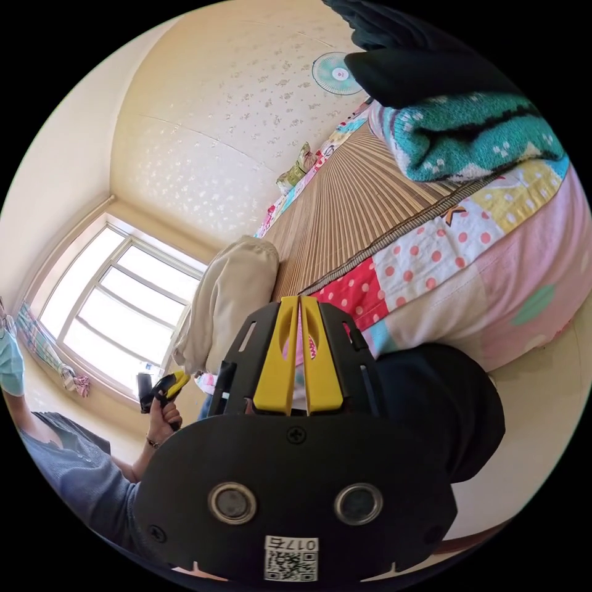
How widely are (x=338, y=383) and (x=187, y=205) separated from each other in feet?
7.388

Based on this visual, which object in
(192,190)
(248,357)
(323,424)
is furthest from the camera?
(192,190)

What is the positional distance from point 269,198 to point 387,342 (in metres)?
1.759

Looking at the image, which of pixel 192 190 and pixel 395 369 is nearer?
pixel 395 369

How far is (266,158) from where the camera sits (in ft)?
3.919

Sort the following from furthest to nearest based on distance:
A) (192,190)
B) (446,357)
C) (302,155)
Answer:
(192,190)
(302,155)
(446,357)

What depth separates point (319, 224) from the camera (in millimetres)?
354

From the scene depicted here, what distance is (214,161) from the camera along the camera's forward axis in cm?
120.0

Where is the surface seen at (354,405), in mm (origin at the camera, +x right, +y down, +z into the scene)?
(22, 39, 57)

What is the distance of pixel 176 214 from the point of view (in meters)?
1.630

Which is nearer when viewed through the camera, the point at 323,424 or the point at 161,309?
the point at 323,424

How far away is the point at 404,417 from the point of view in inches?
4.52

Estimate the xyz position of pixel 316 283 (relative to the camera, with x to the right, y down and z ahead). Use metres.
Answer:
(0.028, -0.025, 0.240)

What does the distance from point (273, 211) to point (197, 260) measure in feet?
3.907

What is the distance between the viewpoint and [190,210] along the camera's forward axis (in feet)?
5.284

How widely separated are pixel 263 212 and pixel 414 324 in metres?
1.839

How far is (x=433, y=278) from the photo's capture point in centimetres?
11.5

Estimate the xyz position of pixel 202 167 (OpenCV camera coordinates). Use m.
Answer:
(-0.911, -1.298, 1.229)

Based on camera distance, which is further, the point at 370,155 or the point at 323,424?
the point at 370,155

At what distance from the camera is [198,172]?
4.151ft

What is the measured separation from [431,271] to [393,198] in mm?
132

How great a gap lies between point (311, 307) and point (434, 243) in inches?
4.87

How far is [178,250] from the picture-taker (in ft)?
5.855
